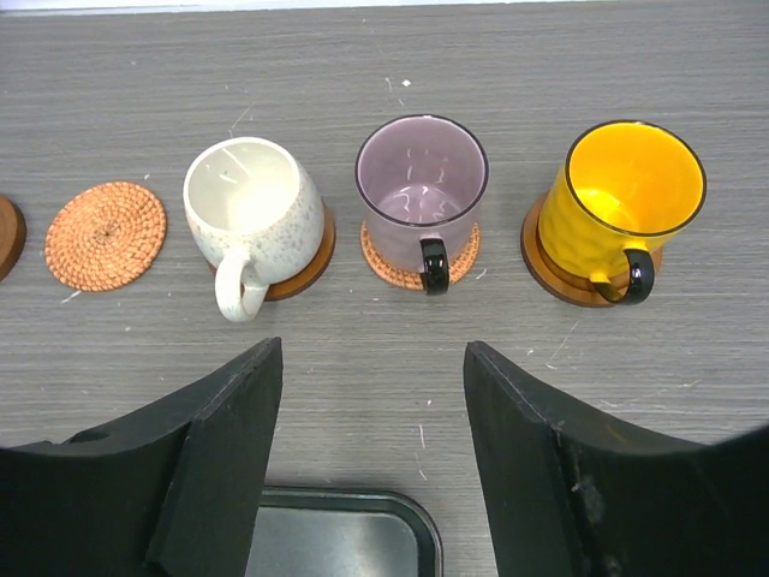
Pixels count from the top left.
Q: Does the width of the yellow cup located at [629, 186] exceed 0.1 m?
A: no
